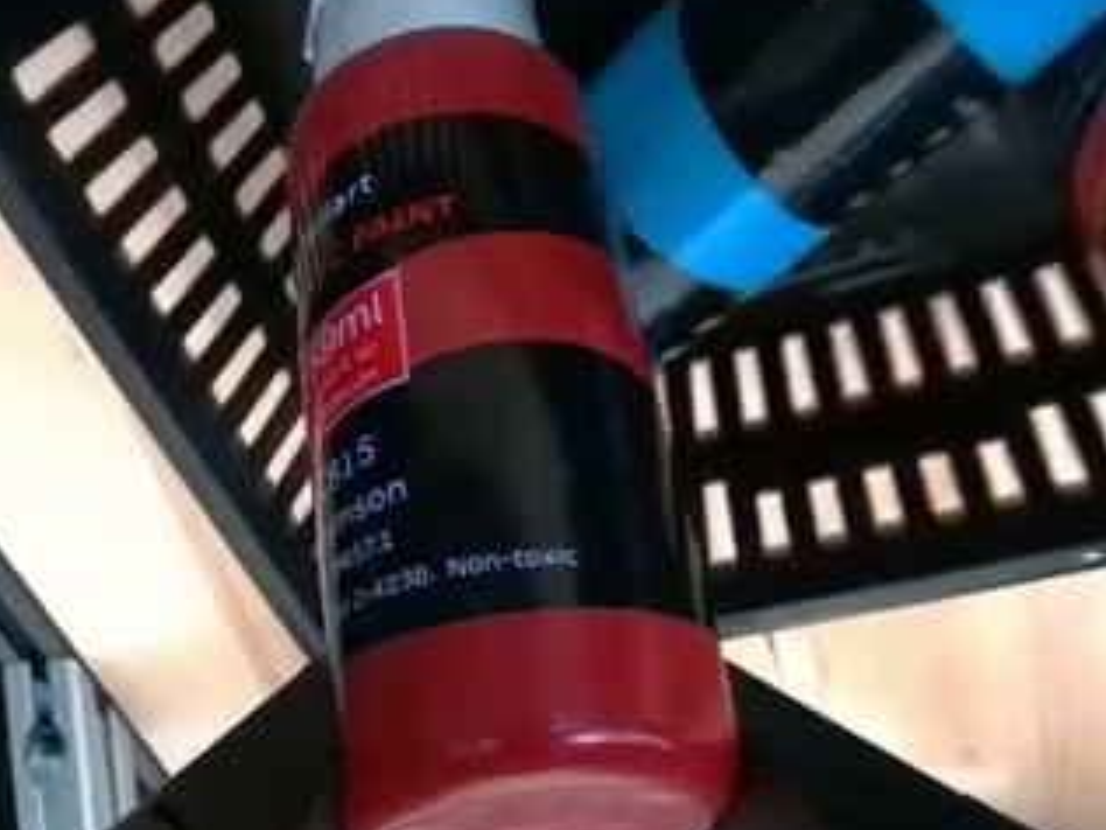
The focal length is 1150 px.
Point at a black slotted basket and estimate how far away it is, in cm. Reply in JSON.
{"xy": [197, 218], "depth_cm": 15.6}
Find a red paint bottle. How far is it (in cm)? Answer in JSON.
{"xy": [491, 393], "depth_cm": 9.3}
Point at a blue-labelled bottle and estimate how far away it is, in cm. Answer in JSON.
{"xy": [859, 75], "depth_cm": 11.0}
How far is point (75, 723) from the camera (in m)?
0.268
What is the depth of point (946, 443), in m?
0.150
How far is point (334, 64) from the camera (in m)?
0.118
